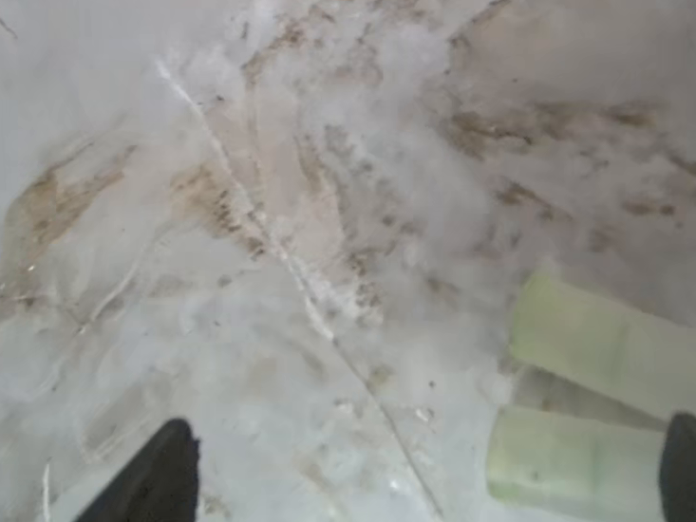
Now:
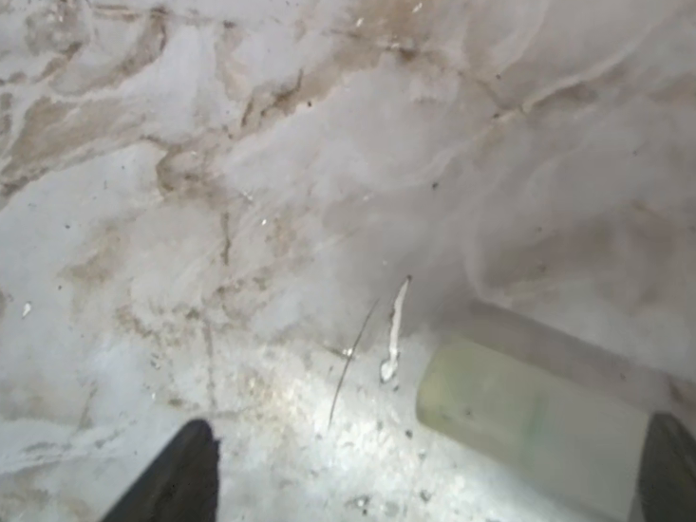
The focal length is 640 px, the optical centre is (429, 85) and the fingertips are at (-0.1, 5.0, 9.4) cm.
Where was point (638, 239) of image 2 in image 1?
[155, 391]
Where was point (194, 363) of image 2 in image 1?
out of view
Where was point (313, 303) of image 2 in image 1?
[0, 498]
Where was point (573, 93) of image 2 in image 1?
[112, 304]
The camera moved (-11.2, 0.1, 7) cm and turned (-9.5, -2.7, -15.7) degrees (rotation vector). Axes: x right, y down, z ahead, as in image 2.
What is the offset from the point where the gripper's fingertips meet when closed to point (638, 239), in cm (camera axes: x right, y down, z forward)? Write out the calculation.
Same point in image 1: (155, 391)
Lens distortion: small
Corrected for the turn = (155, 391) rotated by (9.5, 2.7, 15.7) degrees = (150, 192)
Shift in x = 150 - 638 = -488 px
Pixels from centre = 150 - 429 = -279 px
Depth = (focal length * move right - pixels from centre * move ahead) / shift = (640 * (-11.2) - (-279) * 7) / (-488) = (-7168 - (-1953)) / (-488) = -5215 / (-488) = 10.7 cm
Right of the camera ≈ 3.5 cm
Down from the camera ≈ 2.4 cm
From the fingertips = (right, down, depth) - fingertips = (3.5, 2.4, 10.7) - (-0.1, 5.0, 9.4) = (3.6, -2.6, 1.3) cm
Is that point where the fingertips would close? no
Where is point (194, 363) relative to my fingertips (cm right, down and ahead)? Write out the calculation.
Same point in image 1: out of view, so can't triangulate
Depth ≈ 14.5 cm
Right of the camera ≈ -5.3 cm
Down from the camera ≈ 5.9 cm
From the fingertips = (right, down, depth) - fingertips = (-5.3, 5.9, 14.5) - (-0.1, 5.0, 9.4) = (-5.2, 0.9, 5.1) cm
Is that point where the fingertips would close? no
